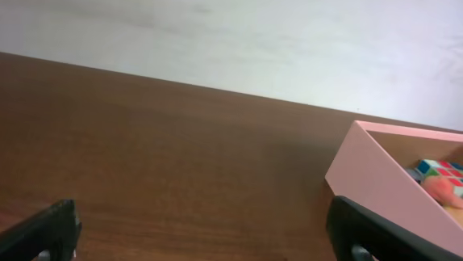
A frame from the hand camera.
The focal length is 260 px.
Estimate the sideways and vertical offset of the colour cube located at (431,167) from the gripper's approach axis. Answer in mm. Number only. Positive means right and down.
314, 148
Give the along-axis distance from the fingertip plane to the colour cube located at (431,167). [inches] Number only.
8.8
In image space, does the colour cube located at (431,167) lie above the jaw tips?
yes
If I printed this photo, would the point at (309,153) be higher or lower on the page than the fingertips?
higher
